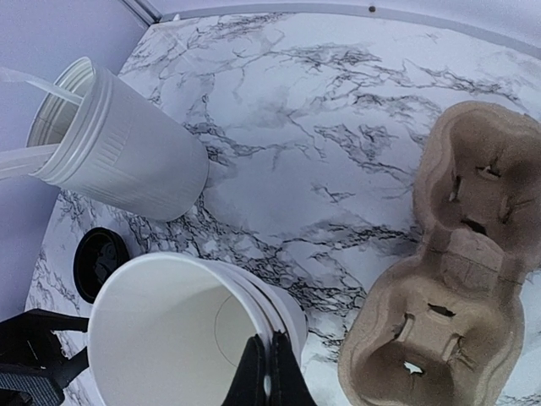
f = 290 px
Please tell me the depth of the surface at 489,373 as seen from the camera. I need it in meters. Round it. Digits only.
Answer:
0.11
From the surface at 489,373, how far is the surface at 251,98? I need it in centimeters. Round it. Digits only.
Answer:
32
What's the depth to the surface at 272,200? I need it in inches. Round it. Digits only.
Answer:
10
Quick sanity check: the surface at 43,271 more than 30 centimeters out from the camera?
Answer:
Yes
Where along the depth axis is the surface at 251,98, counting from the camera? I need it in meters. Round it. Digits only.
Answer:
0.30
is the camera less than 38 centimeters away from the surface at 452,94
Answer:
Yes
